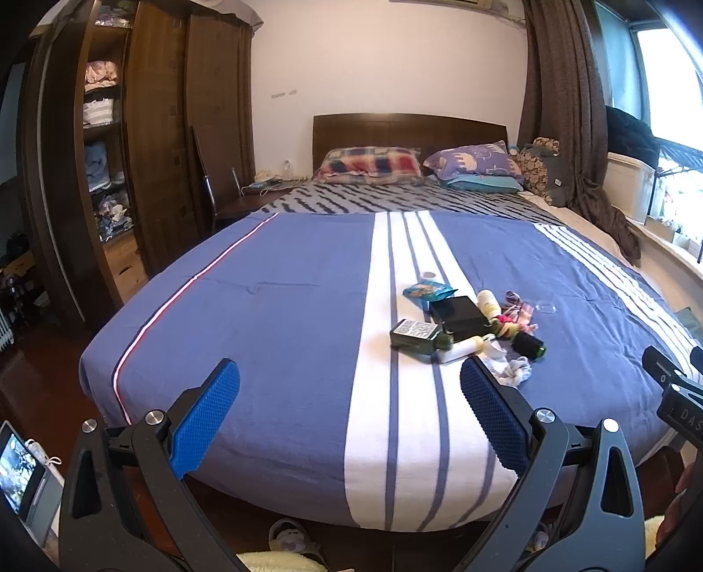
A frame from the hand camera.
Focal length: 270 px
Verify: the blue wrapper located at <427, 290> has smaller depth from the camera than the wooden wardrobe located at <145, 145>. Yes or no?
yes
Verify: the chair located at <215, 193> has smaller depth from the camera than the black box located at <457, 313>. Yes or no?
no
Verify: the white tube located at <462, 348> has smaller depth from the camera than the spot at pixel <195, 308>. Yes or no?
yes
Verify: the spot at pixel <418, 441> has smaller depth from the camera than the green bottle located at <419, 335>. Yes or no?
yes
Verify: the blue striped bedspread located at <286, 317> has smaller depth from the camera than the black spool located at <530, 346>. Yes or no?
no
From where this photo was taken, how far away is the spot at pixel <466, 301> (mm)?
405 mm
